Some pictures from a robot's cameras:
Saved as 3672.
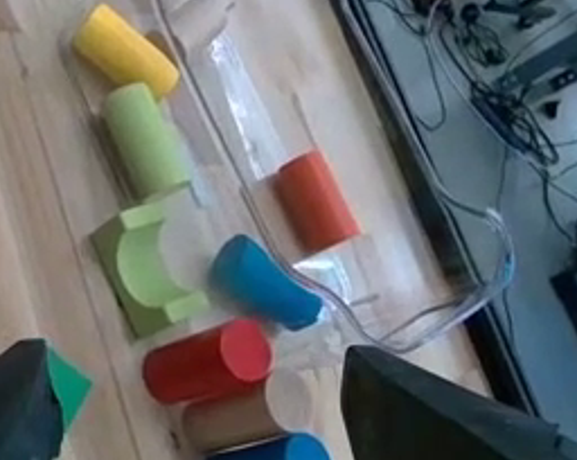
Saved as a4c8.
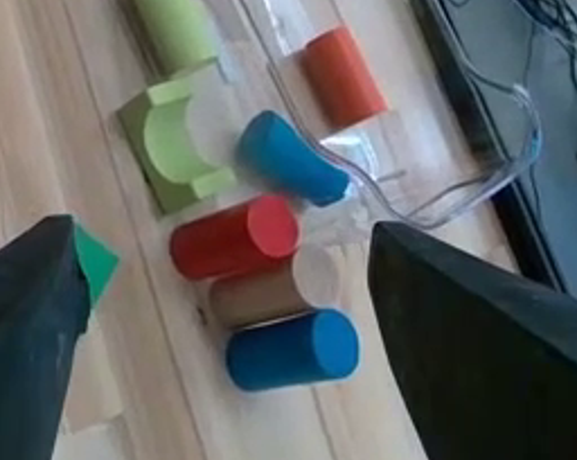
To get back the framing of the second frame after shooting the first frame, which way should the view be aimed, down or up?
Down
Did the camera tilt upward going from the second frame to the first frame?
Yes
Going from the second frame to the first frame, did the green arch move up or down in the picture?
Down
